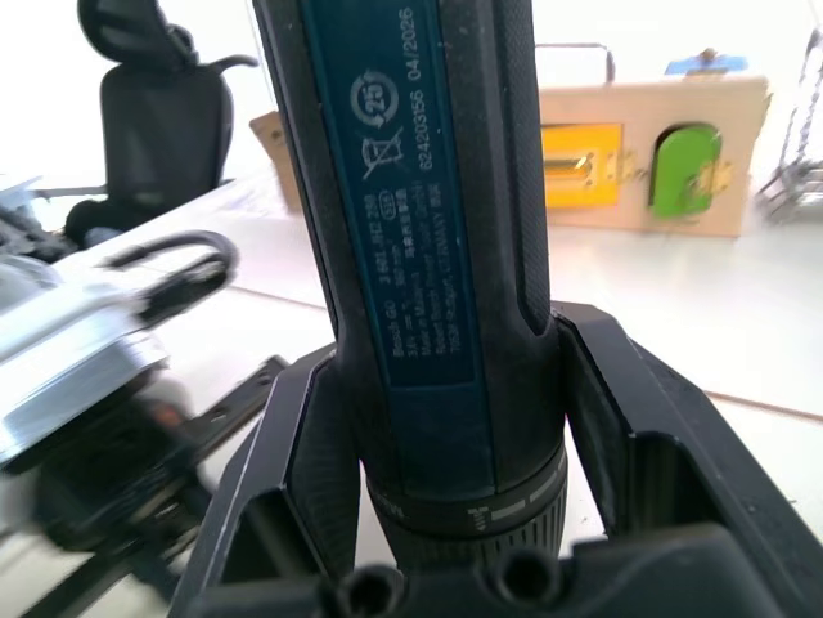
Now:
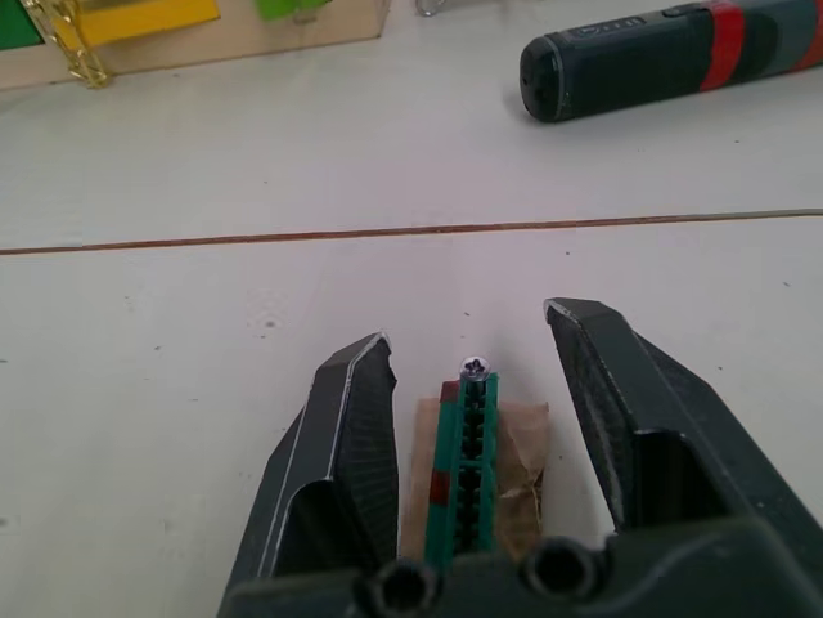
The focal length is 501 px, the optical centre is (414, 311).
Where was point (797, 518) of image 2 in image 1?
on the gripper
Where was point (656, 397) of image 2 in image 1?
on the gripper
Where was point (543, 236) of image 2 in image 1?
out of view
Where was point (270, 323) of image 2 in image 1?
hidden
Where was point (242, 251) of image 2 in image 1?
hidden
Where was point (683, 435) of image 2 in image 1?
on the gripper
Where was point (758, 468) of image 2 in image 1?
on the gripper
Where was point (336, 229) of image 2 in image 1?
hidden
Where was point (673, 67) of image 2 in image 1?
out of view
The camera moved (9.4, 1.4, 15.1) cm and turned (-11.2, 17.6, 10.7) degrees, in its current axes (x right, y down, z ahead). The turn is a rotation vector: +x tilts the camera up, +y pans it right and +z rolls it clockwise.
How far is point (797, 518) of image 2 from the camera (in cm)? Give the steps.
In image 1: it moves with the camera, so can't triangulate
Depth ~ 5.4 cm
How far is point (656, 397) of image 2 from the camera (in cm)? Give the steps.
In image 1: it moves with the camera, so can't triangulate
Depth ~ 6.5 cm
